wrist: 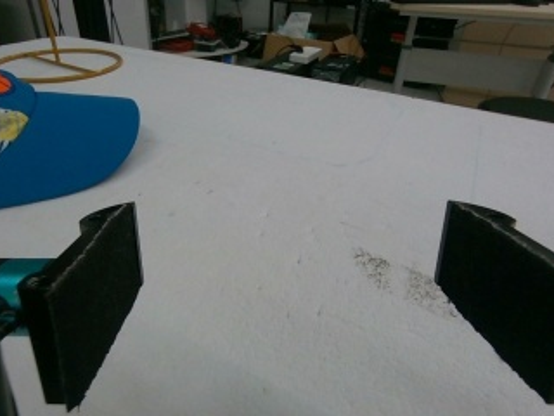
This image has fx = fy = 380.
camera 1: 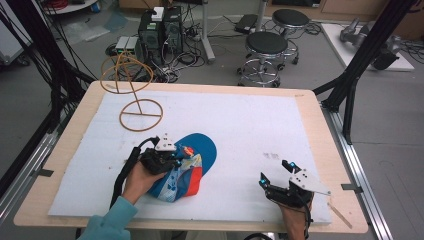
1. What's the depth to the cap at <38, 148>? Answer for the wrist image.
224 millimeters
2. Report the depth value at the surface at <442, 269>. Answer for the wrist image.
109 millimeters
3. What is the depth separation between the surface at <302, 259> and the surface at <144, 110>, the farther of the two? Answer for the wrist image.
157 millimeters
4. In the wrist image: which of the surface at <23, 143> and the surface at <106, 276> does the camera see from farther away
the surface at <23, 143>
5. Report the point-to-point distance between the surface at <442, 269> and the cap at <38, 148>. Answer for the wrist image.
233 millimeters
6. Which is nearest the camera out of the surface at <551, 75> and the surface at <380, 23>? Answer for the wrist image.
the surface at <551, 75>
